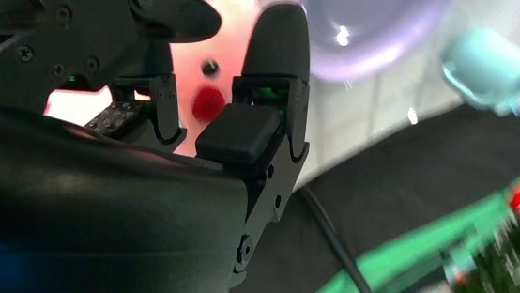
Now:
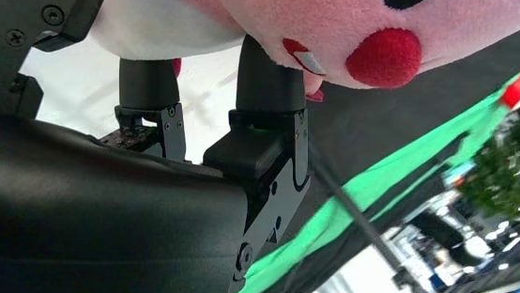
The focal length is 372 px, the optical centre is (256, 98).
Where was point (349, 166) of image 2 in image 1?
[361, 243]
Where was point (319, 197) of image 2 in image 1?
[331, 268]
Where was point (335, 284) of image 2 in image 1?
out of view
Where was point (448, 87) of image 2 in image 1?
[456, 180]
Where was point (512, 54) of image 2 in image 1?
[516, 158]
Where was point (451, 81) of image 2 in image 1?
[459, 175]
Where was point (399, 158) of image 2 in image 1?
[407, 241]
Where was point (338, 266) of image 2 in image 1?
out of view
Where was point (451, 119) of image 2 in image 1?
[458, 211]
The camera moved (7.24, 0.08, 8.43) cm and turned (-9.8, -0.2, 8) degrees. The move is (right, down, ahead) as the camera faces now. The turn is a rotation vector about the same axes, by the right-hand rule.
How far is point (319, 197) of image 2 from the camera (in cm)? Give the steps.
Match in image 1: (331, 268)
Lens distortion: small
Corrected for the turn = (331, 268) rotated by (9.8, 0.2, -8) degrees = (345, 185)
Disparity in x = 345 - 319 = 26 px
Pixels from centre = 345 - 256 = 89 px
Depth = (focal length * move right - pixels from centre * move ahead) / disparity = (372 * 7.24 - 89 * 8.43) / 26 = (2693.28 - 750.27) / 26 = 1943.01 / 26 = 74.7 cm
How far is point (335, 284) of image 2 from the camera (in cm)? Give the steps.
Match in image 1: out of view, so can't triangulate
Depth ~ 136.1 cm
